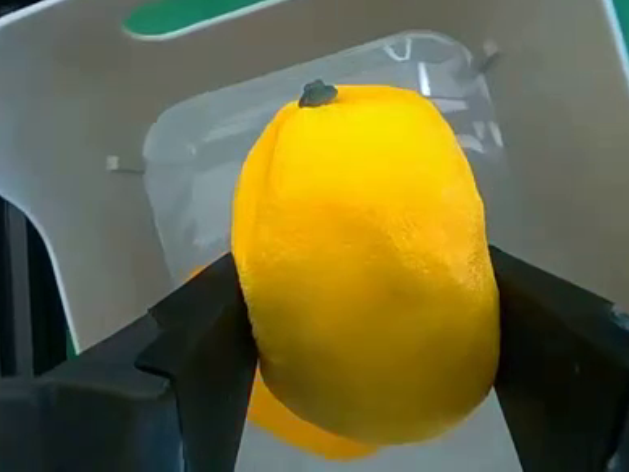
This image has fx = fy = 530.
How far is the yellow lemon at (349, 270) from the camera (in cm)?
8.5
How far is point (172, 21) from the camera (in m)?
0.19
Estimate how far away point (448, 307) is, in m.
0.08
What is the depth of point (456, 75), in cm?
17.3
